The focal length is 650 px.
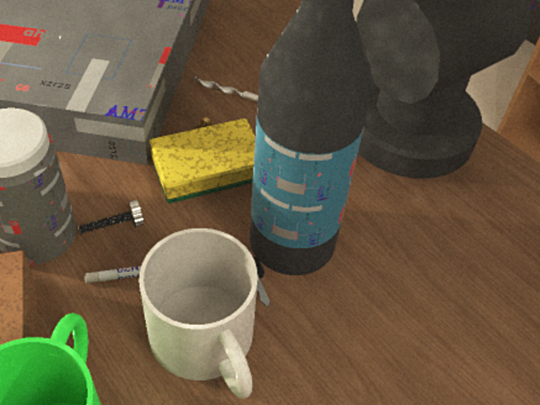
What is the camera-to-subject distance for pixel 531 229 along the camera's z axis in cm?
59.8

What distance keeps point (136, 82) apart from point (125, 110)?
1.56 inches

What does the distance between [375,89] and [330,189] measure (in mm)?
221

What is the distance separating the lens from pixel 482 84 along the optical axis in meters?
1.856

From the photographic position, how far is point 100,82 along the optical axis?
0.600m

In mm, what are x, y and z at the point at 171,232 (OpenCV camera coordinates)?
(-87, 27, 570)

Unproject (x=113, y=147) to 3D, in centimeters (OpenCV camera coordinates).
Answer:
(-14.8, -5.2, 60.5)

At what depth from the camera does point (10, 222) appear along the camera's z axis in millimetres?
488

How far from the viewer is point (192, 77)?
703mm

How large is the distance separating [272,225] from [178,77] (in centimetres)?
25.6

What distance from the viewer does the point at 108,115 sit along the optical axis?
57.3 centimetres

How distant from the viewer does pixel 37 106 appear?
57.8cm

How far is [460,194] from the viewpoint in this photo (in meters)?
0.619

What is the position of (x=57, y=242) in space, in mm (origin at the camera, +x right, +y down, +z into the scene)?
(-175, 33, 528)

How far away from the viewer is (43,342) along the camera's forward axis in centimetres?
39.4
